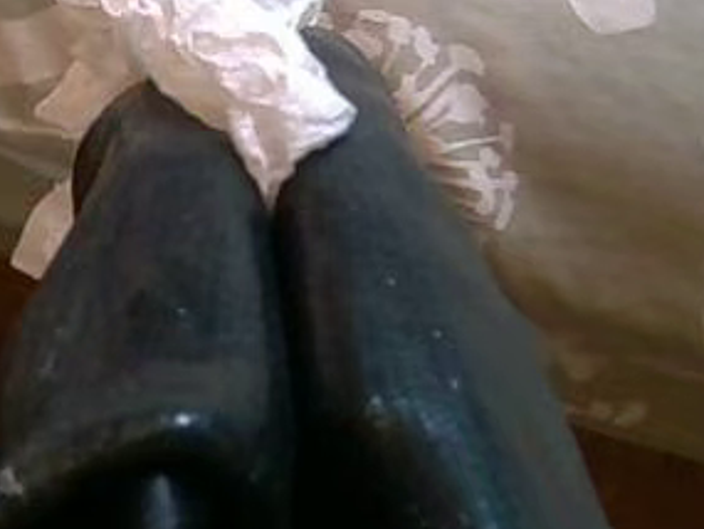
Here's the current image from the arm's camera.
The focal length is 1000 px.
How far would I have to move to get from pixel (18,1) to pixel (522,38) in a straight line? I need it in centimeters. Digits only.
14.6

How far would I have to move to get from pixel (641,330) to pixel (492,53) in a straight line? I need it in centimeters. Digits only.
10.0

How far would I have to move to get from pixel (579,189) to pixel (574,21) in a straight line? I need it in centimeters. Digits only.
4.9

